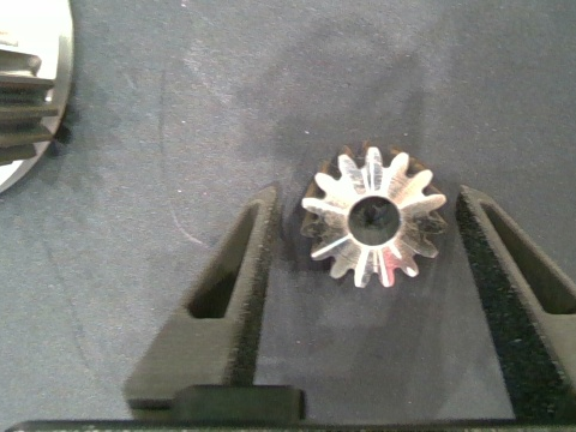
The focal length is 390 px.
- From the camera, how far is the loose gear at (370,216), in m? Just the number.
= 0.111
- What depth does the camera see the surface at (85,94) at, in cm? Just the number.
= 13.6
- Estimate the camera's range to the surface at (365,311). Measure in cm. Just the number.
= 14.6
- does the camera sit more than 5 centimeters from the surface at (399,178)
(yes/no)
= Yes.
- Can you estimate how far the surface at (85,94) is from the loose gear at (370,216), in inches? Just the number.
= 4.0
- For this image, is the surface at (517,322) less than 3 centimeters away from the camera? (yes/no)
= No.
